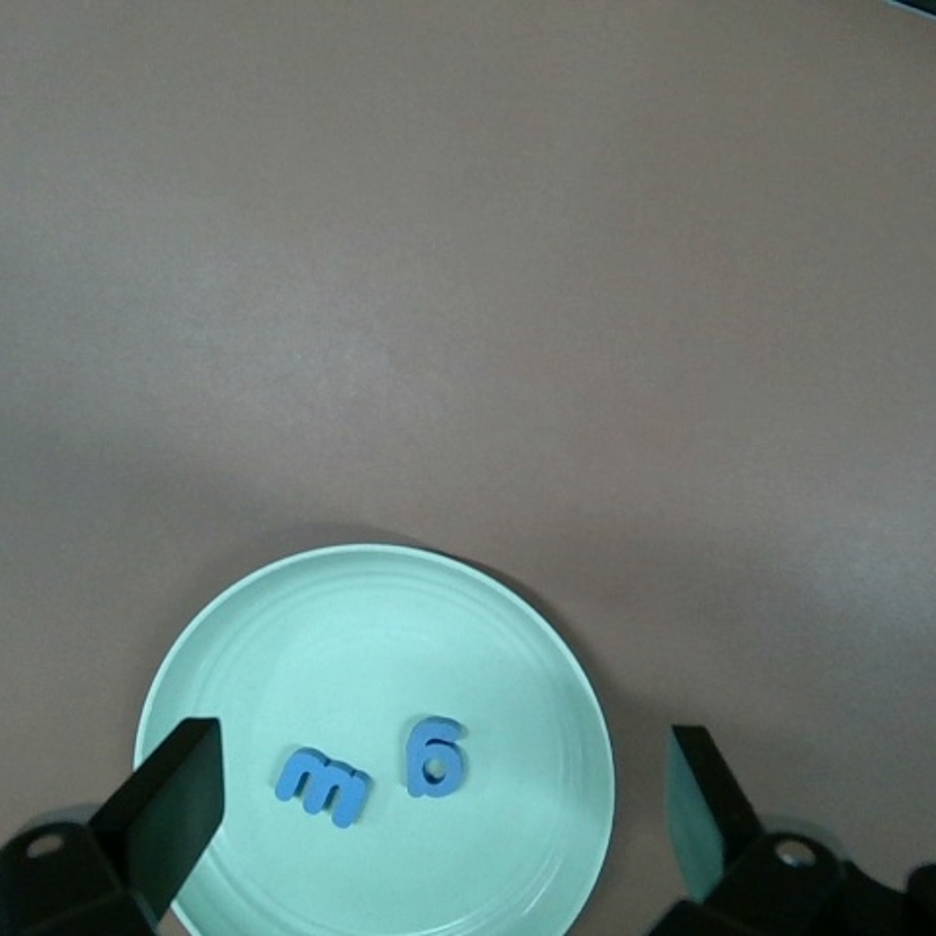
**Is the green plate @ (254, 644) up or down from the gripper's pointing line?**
down

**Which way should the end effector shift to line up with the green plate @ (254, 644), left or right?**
left

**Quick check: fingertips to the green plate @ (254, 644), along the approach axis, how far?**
about 6.5 in

